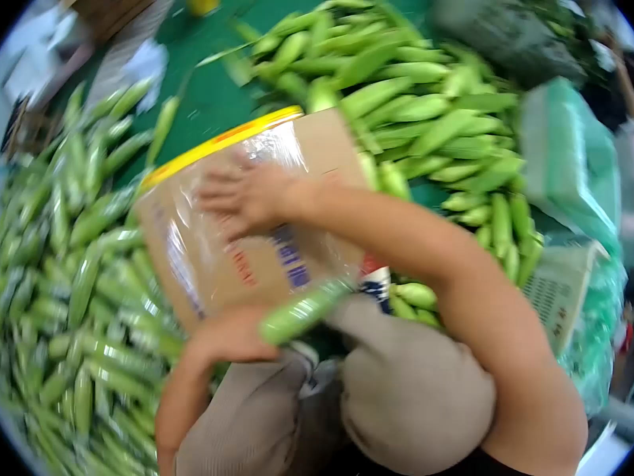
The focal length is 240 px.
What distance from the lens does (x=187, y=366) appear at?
0.271 meters

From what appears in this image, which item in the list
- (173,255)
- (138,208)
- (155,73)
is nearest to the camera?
(173,255)

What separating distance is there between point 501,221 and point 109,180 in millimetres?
1171

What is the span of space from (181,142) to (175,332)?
488 mm

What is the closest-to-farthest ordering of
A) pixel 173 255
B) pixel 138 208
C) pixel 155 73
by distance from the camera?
pixel 173 255, pixel 138 208, pixel 155 73

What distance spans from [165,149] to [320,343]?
2.238 ft

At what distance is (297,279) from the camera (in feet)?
1.318

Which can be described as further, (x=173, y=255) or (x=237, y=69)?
(x=237, y=69)

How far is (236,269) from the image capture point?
396mm

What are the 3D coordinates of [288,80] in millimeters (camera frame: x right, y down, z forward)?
(-75, -397, 522)

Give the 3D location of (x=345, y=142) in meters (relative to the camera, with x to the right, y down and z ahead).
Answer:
(0.048, -0.163, 0.394)

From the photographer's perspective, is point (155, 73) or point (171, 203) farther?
point (155, 73)

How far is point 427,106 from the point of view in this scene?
488 mm

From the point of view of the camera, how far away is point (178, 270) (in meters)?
0.373

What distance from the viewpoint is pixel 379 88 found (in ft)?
1.531

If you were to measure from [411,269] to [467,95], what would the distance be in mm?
590

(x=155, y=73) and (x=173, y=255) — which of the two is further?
(x=155, y=73)

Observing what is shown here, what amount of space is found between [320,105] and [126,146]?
1.884 ft

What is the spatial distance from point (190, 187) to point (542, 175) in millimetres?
931

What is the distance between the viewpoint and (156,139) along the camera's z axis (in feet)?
1.767

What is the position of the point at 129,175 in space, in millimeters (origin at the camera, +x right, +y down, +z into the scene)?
(-551, -182, 539)

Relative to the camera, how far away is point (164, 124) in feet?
1.756

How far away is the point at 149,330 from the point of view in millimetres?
429
